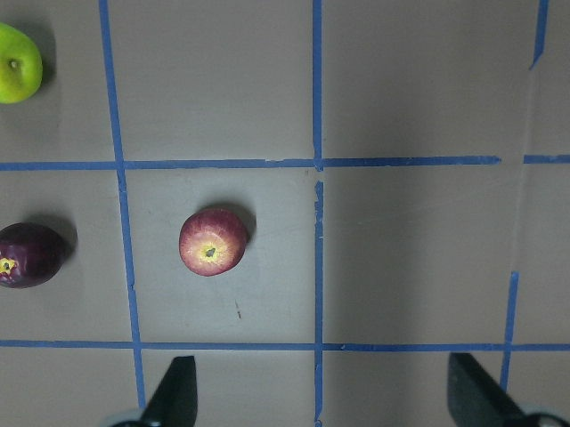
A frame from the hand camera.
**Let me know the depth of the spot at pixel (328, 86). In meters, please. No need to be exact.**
about 0.47 meters

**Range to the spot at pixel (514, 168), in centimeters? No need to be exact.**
about 48 centimeters

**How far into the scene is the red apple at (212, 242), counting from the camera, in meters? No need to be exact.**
about 0.44 meters

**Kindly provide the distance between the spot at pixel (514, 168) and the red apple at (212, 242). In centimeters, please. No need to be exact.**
about 36 centimeters

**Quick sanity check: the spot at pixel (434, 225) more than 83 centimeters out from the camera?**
no

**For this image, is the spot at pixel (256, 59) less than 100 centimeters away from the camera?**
yes

